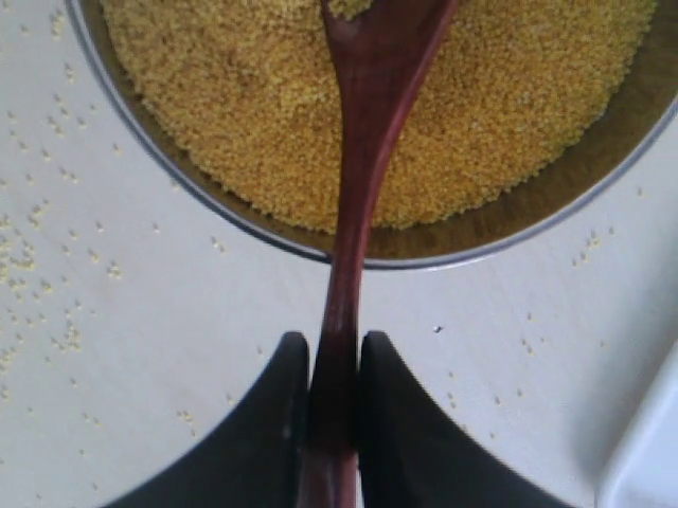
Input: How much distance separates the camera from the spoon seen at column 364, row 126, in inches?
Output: Approximately 4.3 inches
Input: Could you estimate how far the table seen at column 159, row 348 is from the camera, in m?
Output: Approximately 0.200 meters
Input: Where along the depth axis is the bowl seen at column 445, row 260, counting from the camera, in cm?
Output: Approximately 12.6 centimeters
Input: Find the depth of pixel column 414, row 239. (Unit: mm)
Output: Approximately 135 millimeters
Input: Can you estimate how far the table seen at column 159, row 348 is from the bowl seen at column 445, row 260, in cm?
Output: Approximately 12.6 centimeters
